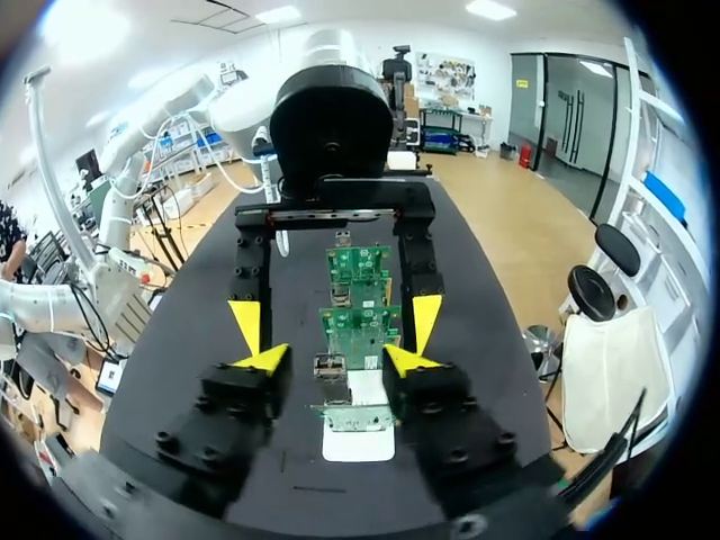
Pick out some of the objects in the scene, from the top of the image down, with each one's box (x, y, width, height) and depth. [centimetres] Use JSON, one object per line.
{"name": "white pegboard", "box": [416, 52, 60, 52], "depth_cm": 276.4}
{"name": "cardboard box", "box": [405, 98, 15, 20], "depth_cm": 276.6}
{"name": "red fire extinguisher", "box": [519, 144, 13, 25], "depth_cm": 284.6}
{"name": "green circuit board", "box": [327, 246, 63, 38], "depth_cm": 24.9}
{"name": "green circuit board", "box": [331, 270, 61, 38], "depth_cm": 27.9}
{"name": "green circuit board", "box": [321, 306, 79, 64], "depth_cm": 20.3}

